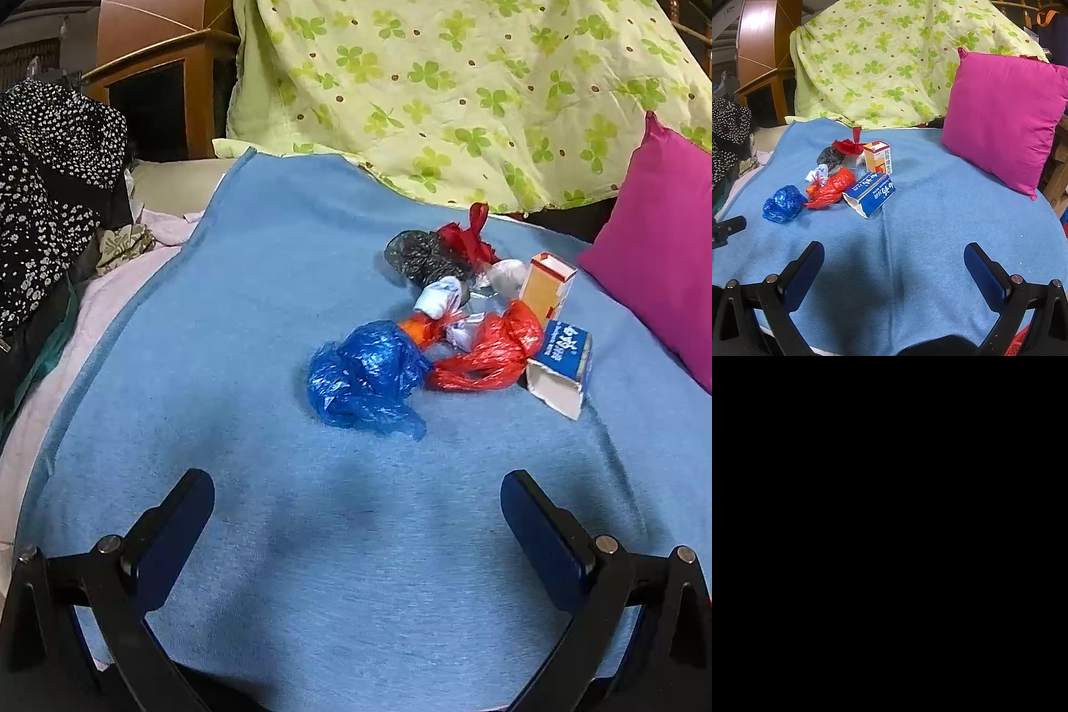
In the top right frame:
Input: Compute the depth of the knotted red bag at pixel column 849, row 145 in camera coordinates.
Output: The depth is 47.8 centimeters.
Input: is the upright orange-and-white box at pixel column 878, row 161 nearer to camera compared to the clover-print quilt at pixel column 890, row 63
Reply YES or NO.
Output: YES.
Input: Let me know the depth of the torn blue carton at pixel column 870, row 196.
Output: About 31.0 centimeters from the camera.
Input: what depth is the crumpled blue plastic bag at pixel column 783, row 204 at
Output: Its depth is about 29.5 centimeters.
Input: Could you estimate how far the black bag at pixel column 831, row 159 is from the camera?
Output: The depth is 44.4 centimeters.
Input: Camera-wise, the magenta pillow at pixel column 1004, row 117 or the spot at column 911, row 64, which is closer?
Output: The closer one is the magenta pillow at pixel column 1004, row 117.
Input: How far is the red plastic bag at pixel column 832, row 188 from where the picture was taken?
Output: 32.1 centimeters, roughly.
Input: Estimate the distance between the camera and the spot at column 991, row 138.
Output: 35.4 centimeters.
